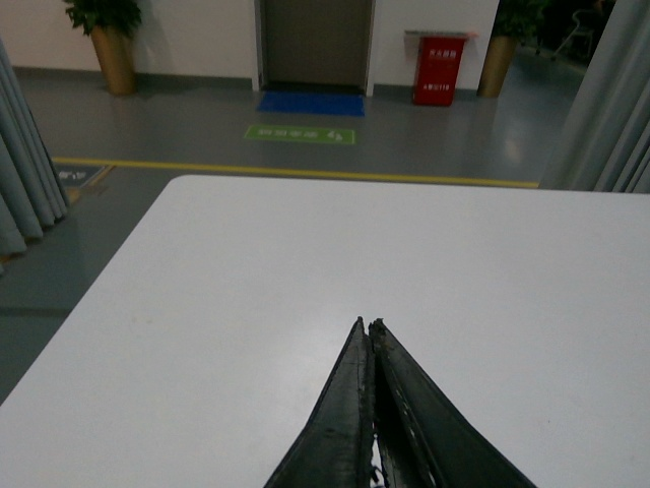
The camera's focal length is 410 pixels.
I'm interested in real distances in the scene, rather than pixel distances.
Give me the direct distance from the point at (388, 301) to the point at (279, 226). ~8 in.
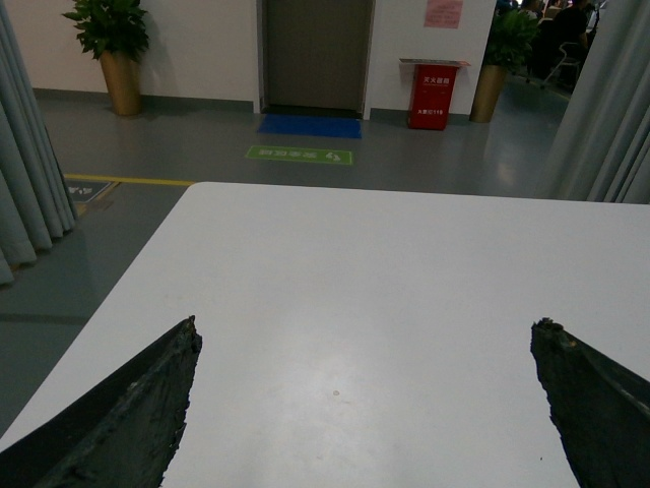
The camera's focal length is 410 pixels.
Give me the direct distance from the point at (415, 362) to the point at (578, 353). ~12 in.
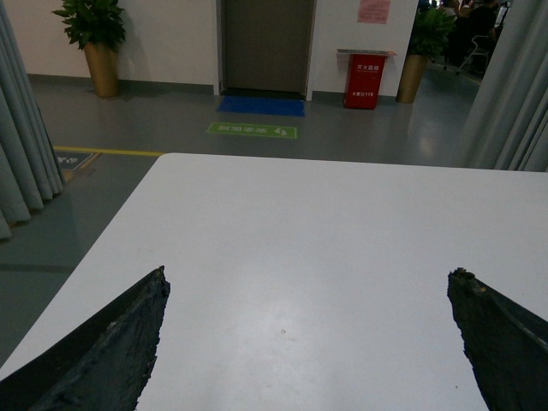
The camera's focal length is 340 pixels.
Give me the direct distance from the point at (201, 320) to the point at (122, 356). ~11 in.
